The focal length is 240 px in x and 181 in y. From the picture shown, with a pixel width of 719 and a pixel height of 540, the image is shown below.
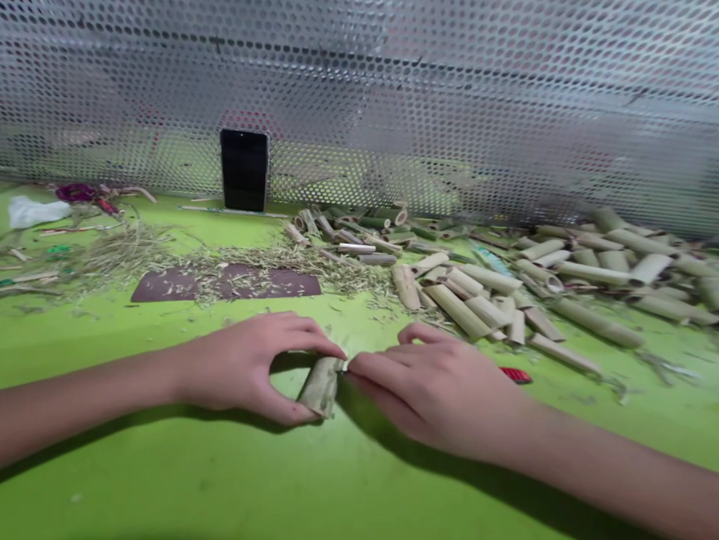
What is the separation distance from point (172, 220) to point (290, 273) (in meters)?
0.247

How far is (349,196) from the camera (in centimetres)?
47.3

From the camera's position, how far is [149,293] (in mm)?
223

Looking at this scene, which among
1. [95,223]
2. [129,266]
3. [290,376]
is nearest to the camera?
[290,376]

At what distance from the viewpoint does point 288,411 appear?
0.165 m

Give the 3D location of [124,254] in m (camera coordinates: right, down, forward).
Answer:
(-0.304, -0.027, 0.245)

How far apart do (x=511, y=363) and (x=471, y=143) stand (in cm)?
39.5

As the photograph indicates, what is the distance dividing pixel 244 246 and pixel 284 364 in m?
0.228

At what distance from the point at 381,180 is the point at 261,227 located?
0.805 ft

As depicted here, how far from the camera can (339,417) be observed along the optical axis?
20.1 cm

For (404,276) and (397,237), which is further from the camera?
(397,237)

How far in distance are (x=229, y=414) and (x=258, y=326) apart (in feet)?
0.291

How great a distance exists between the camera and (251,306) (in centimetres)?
25.6

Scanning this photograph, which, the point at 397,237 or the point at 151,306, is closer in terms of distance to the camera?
the point at 151,306

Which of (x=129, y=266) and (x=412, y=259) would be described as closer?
(x=129, y=266)

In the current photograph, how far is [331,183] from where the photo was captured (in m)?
0.444

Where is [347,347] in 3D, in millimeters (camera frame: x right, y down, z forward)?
(-15, 107, 254)

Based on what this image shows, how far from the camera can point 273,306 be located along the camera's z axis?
26.7 centimetres

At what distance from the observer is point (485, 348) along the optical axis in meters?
0.309

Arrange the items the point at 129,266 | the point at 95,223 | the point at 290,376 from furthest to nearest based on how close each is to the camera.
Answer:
the point at 95,223 > the point at 129,266 > the point at 290,376

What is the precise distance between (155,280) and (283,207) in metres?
0.288

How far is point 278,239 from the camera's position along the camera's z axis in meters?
0.369

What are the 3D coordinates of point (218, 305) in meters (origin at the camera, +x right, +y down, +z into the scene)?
(-0.159, 0.054, 0.243)
